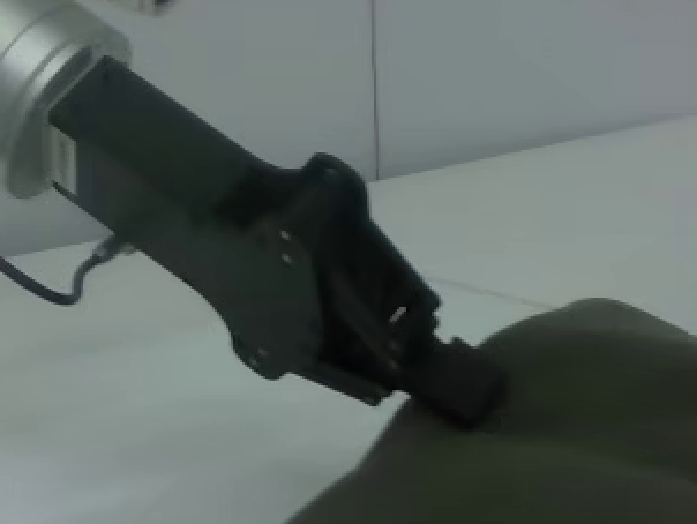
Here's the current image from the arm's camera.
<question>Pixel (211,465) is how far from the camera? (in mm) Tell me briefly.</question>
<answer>Relative to the camera, pixel (211,465) sits at a depth of 514 millimetres.</answer>
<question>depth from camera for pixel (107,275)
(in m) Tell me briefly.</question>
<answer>Pixel (107,275) appears at a camera distance of 0.815 metres.</answer>
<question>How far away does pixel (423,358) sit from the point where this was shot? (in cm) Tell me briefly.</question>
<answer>From the lens, pixel (423,358) is about 44.5 centimetres away.</answer>
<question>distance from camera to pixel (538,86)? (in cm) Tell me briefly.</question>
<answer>Along the camera's viewing axis, pixel (538,86) is 115.9 centimetres out.</answer>
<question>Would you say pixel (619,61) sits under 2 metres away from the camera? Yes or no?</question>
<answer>yes</answer>
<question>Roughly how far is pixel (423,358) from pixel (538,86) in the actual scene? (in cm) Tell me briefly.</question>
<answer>The straight-line distance between pixel (423,358) and pixel (538,86) is 74.6 centimetres.</answer>
